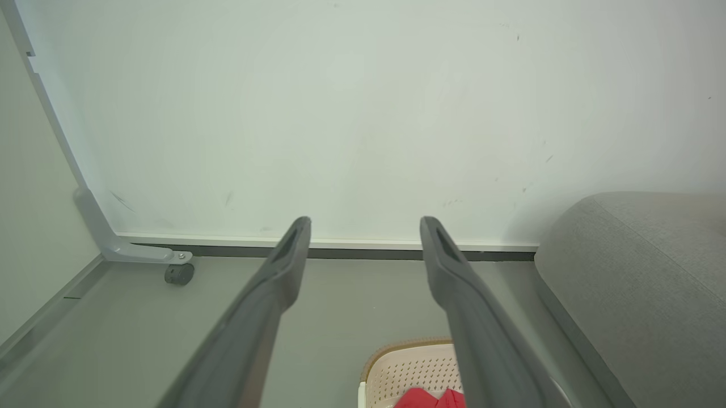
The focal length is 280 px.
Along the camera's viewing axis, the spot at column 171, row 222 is 26.7 in out.
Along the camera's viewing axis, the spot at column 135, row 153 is 22.7 in out.
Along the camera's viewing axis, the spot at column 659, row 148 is 26.0 in out.
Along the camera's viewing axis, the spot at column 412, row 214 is 28.5 in out.
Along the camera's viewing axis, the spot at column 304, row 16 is 18.6 in out.
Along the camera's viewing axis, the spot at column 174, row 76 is 19.8 in out.
